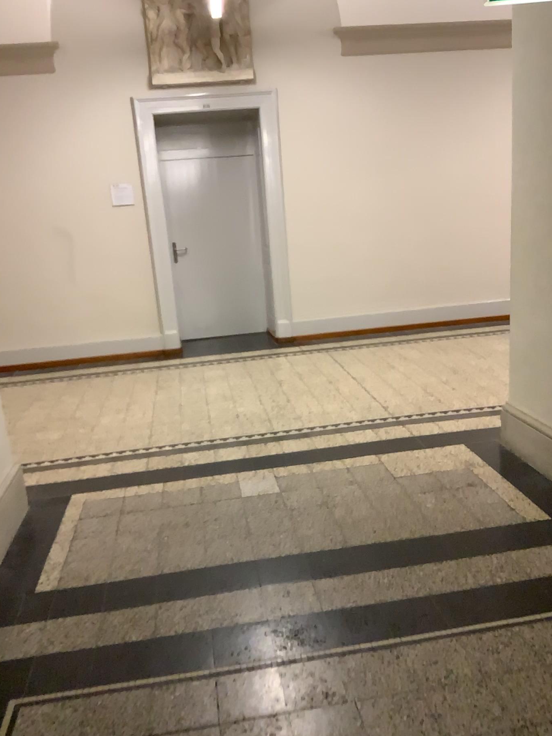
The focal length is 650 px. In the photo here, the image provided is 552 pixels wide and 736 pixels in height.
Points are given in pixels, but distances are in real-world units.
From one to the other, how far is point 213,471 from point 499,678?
202 cm

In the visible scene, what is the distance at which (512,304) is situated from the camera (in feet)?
11.3

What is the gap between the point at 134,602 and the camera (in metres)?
2.50

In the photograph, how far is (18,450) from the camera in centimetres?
420

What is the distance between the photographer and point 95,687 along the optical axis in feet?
6.77

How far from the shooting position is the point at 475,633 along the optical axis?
7.21 ft

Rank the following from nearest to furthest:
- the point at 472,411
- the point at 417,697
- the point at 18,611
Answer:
the point at 417,697, the point at 18,611, the point at 472,411

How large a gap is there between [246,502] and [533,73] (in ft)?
8.08

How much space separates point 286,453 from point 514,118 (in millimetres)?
2172

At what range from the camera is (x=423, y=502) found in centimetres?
313

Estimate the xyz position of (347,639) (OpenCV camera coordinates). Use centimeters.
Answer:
(24, 92, 221)

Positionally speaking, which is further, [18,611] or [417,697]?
[18,611]

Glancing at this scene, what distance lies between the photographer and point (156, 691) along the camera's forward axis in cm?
204

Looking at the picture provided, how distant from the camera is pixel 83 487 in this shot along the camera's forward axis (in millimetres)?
3579

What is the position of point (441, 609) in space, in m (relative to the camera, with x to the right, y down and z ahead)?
(0.59, 0.86, 2.33)

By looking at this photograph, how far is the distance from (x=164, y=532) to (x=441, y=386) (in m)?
2.65

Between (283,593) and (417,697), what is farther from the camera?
(283,593)

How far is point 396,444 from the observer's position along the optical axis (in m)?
3.88

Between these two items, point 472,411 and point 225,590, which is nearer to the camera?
point 225,590

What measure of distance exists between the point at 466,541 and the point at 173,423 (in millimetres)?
2360

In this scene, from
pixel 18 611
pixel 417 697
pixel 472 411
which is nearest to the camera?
pixel 417 697

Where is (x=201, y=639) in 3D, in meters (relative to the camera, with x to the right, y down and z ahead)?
(-0.26, 0.94, 2.26)

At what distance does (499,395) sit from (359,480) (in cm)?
173
